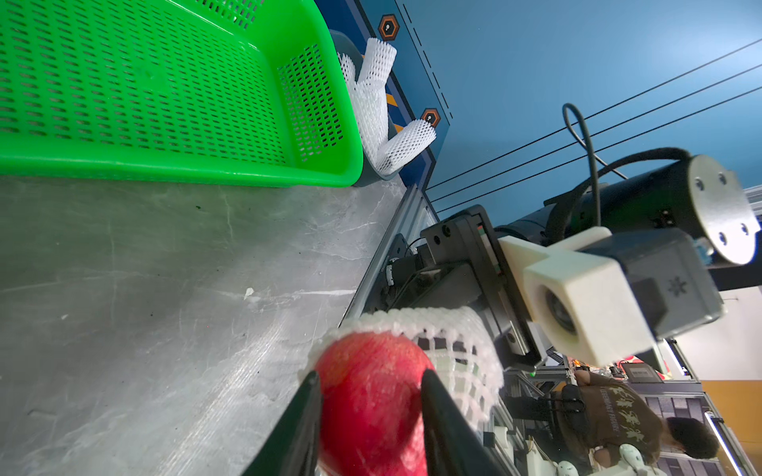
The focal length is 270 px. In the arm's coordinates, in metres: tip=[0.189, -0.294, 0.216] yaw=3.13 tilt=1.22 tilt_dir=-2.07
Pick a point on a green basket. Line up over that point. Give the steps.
Green basket: pixel (199, 91)
Spot straight below the gripper: (373, 384)
Offset right in the image ≈ -0.058 m
Offset up in the image ≈ 0.264 m
Image right, in the arm's axes = (cos(yaw), sin(yaw)) = (cos(3.13), sin(3.13)) = (-1.000, 0.012)
Image up, in the arm's axes = (-sin(yaw), cos(yaw)) = (-0.012, -1.000)
Move = offset right × image right + offset up × image up = -0.058 × (-1.000, 0.012) + 0.264 × (-0.012, -1.000) = (0.055, -0.265) m
Target = tip + move = (0.189, -0.294) + (0.055, -0.265) = (0.244, -0.559) m
Distance to move = √(0.055² + (-0.265)²) = 0.271 m
Lined up before the move (within 0.02 m)? 0.271 ≥ 0.02, so no
